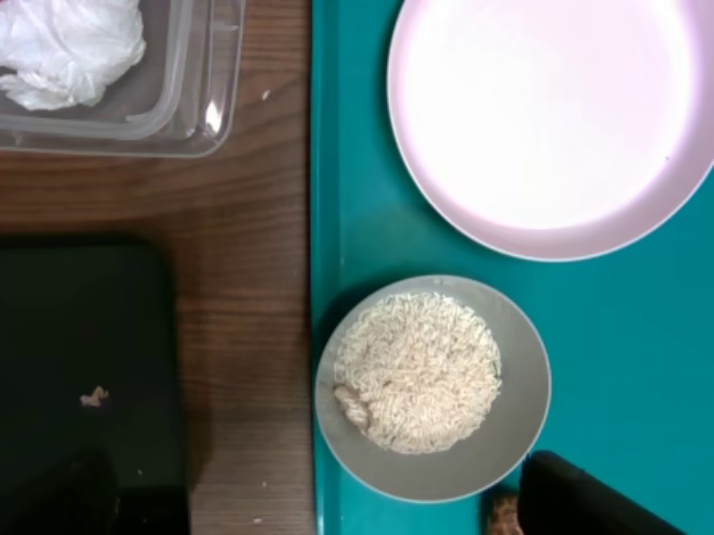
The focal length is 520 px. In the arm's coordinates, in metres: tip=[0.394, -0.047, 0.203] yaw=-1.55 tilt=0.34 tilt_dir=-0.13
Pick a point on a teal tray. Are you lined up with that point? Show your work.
Teal tray: at (681, 320)
Where the gripper would land: (301, 303)
Gap right in the image ≈ 0.230 m
Gap up in the image ≈ -0.011 m
Image right, in the arm's axes = (cos(yaw), sin(yaw)) = (cos(-1.55), sin(-1.55)) = (0.021, -1.000)
Image up, in the arm's axes = (-sin(yaw), cos(yaw)) = (1.000, 0.021)
Move = gap right × image right + gap up × image up = 0.230 × (0.021, -1.000) + (-0.011) × (1.000, 0.021) = (-0.006, -0.230) m
Target = tip + move = (0.394, -0.047) + (-0.006, -0.230) = (0.388, -0.277) m
Length of the move = √((-0.006)² + (-0.230)²) = 0.230 m
Lined up (within 0.02 m)? 0.230 ≥ 0.02, so no
